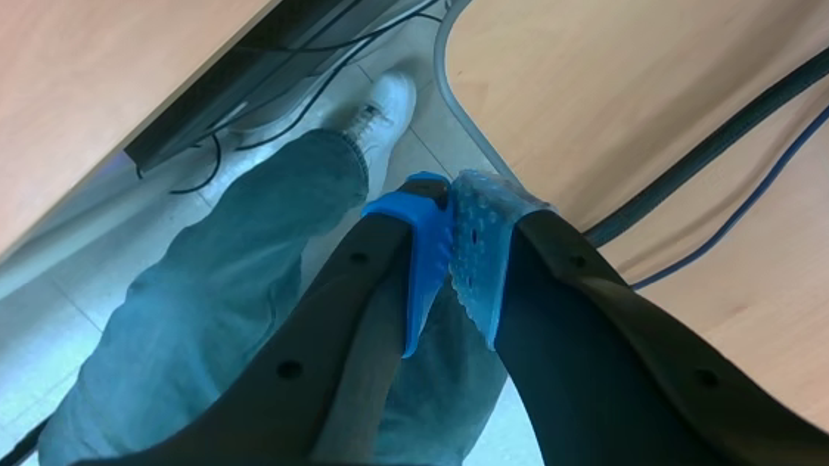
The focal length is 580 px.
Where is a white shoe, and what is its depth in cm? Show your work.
Position in the image: (379, 124)
Edge pixels: (351, 122), (396, 141)
Size in pixels = √((396 − 351)² + (141 − 122)²) = 49 px
Actual size ≈ 9.2 cm
Depth = focal length × actual size ÷ size in pixels = 580 × 9.2 ÷ 49 = 108.9 cm
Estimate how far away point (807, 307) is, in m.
0.409
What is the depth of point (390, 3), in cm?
86.0
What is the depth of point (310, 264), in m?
1.283
